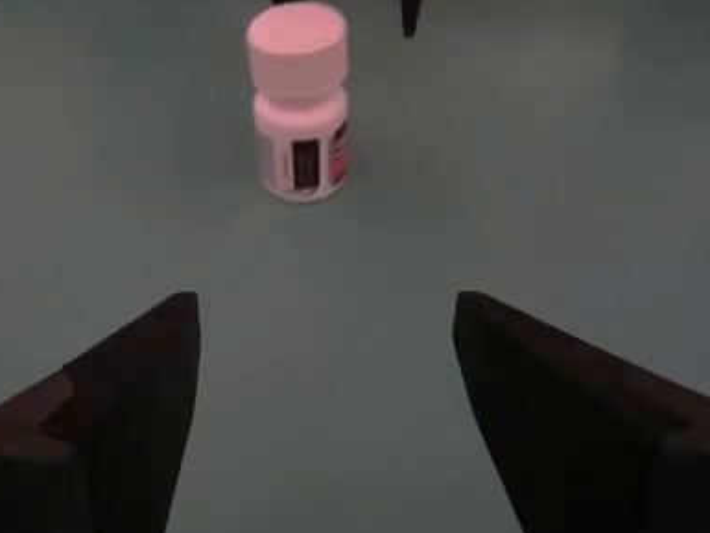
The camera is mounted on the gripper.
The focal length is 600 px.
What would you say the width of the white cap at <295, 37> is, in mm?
32 mm

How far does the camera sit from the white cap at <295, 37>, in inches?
7.7 in

